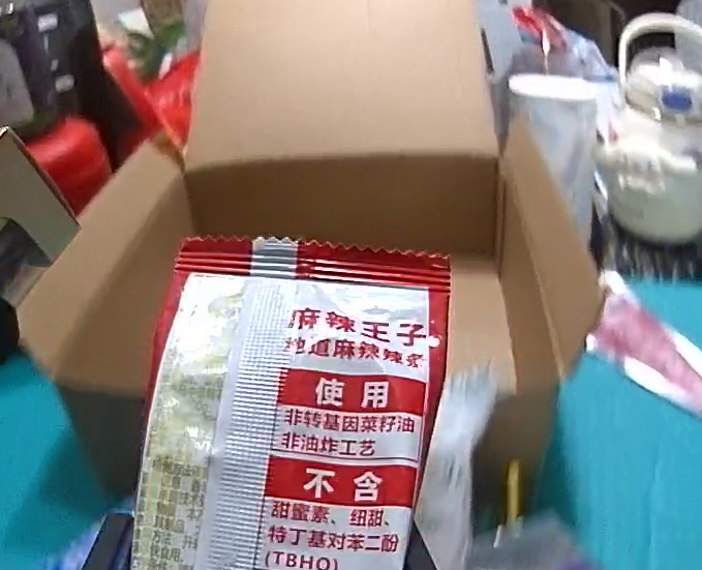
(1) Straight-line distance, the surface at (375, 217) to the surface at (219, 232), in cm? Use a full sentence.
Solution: As the crow flies, the surface at (375, 217) to the surface at (219, 232) is 12.1 cm.
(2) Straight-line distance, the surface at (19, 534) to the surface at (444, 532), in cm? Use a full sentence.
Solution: As the crow flies, the surface at (19, 534) to the surface at (444, 532) is 23.6 cm.
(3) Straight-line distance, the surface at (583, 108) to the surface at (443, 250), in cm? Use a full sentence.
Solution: As the crow flies, the surface at (583, 108) to the surface at (443, 250) is 17.2 cm.
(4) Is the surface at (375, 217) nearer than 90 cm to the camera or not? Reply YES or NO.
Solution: YES
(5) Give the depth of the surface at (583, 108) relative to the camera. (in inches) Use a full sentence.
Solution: From where the picture was taken, the surface at (583, 108) is about 19.3 in away.
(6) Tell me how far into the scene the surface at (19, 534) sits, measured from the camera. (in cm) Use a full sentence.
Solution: Measured from the camera, the surface at (19, 534) is 29.6 cm away.
